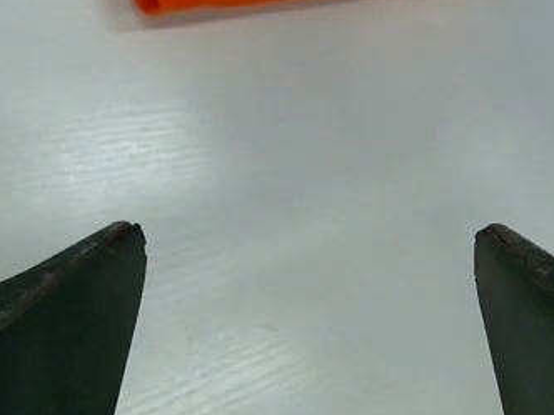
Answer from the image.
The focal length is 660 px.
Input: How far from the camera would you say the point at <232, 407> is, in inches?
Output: 10.8 in
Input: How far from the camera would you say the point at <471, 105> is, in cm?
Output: 36.7 cm
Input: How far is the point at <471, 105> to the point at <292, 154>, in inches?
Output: 5.1 in
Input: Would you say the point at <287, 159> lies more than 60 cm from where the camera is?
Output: no
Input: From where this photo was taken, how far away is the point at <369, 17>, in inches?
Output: 13.0 in
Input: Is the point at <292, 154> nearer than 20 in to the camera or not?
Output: yes
